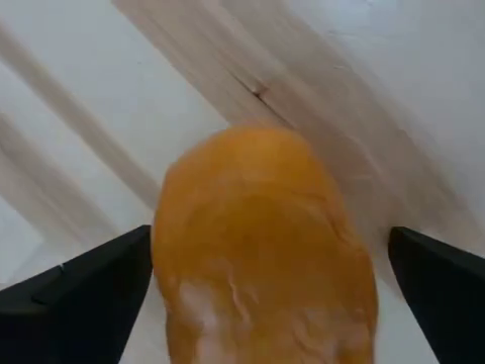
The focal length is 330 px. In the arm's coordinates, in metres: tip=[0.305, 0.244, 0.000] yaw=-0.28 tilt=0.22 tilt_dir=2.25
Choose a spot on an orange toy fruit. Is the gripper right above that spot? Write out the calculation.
Orange toy fruit: at (263, 252)
Spot straight below the gripper: (275, 240)
Error right in the image ≈ 0.000 m
Error up in the image ≈ 0.010 m (measured in the arm's xy plane; from this camera angle, the point appears below the landing spot)
Image right, in the arm's axes = (cos(yaw), sin(yaw)) = (cos(-0.28), sin(-0.28)) = (0.961, -0.276)
Image up, in the arm's axes = (-sin(yaw), cos(yaw)) = (0.276, 0.961)
Move = error right × image right + error up × image up = 0.000 × (0.961, -0.276) + 0.010 × (0.276, 0.961) = (0.003, 0.010) m
Target = tip + move = (0.305, 0.244) + (0.003, 0.010) = (0.308, 0.254) m
Length of the move = √(0.003² + 0.010²) = 0.010 m
Lined up (within 0.02 m)? 0.010 < 0.02, so yes
